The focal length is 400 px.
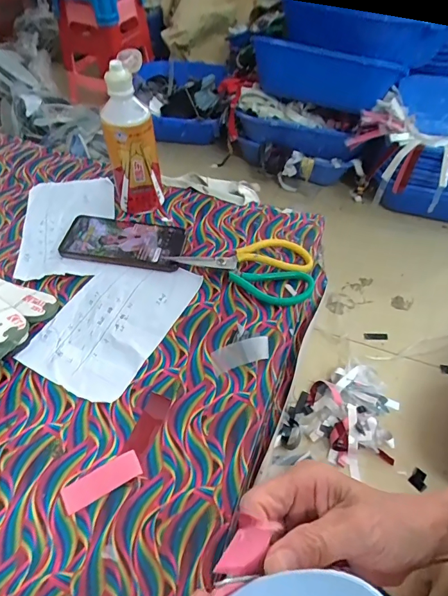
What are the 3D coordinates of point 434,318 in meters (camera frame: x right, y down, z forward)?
(0.740, 0.072, 1.406)

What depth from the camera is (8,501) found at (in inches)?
14.11

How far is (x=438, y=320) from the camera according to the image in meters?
1.41

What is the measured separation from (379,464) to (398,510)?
908 millimetres

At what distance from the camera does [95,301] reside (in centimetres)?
49.5

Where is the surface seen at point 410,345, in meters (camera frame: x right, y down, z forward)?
(0.613, 0.156, 1.319)

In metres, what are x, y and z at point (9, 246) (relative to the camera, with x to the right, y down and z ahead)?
(-0.297, -0.071, 0.555)

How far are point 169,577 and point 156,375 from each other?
7.20 inches

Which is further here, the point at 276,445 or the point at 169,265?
the point at 276,445

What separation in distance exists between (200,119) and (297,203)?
59.1 cm

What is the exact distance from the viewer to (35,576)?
12.79 inches

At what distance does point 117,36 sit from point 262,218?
2.10 m

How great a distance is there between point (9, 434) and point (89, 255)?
0.24 meters

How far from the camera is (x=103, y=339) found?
0.46m

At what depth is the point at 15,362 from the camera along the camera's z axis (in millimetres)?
442

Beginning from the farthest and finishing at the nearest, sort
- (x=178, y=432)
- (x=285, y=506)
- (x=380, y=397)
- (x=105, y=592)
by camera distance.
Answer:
(x=380, y=397) → (x=178, y=432) → (x=105, y=592) → (x=285, y=506)

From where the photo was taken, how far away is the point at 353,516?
0.23 metres

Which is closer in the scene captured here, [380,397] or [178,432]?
[178,432]

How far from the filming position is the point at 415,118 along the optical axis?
1.78 meters

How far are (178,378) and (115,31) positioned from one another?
228.9 centimetres

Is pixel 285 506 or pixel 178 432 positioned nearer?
pixel 285 506

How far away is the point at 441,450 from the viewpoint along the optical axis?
1.09m

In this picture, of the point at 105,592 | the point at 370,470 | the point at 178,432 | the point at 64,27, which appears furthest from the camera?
the point at 64,27
